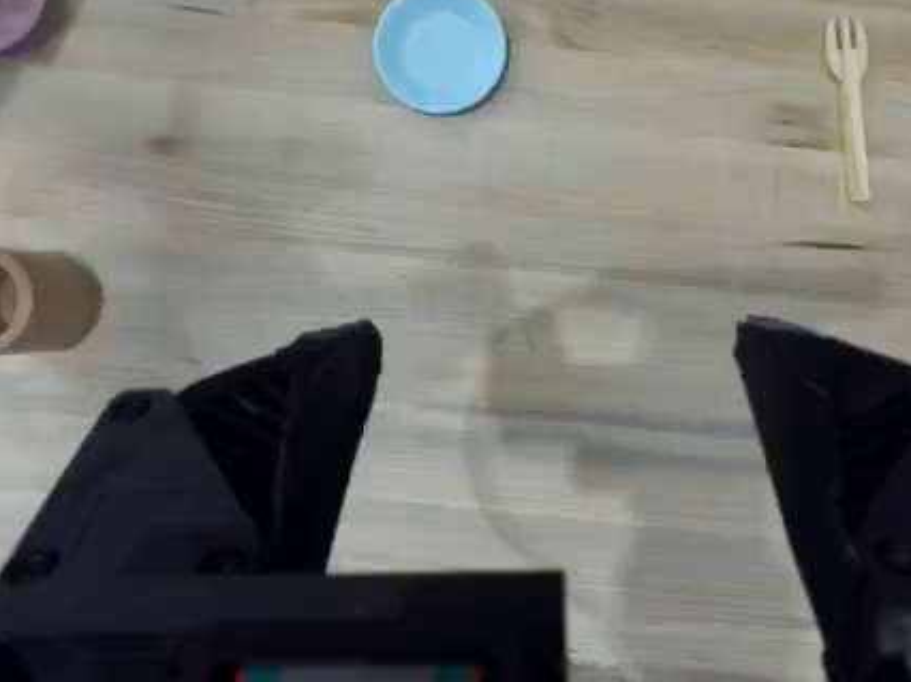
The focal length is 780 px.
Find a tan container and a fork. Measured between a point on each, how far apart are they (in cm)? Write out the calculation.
Tan container: pixel (16, 298), depth ~ 44.0 cm
Fork: pixel (847, 103), depth ~ 47.8 cm
Offset across the image ~ 49.7 cm
Depth offset = 47.8 - 44.0 = 3.8 cm
Distance = sqrt(offset across the image**2 + depth offset**2) = sqrt(49.7**2 + 3.8**2) = 49.8 cm
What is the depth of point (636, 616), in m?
0.466
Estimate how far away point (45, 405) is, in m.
0.460
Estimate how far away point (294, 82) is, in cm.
47.1
